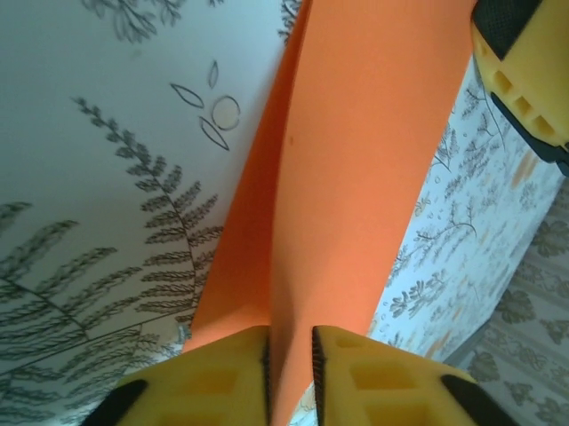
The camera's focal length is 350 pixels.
### please estimate depth for the surface at (x=284, y=199)
[a] 3.8 in
[b] 7.0 in
[c] 12.7 in
[a] 3.8 in

### I'd like to know the distance between the surface at (x=209, y=255) and the surface at (x=148, y=95).
[a] 0.8 in
[b] 1.1 in
[c] 1.6 in
[d] 0.5 in
[c] 1.6 in

### depth of the surface at (x=532, y=141)
[a] 5.7 in
[b] 10.6 in
[a] 5.7 in

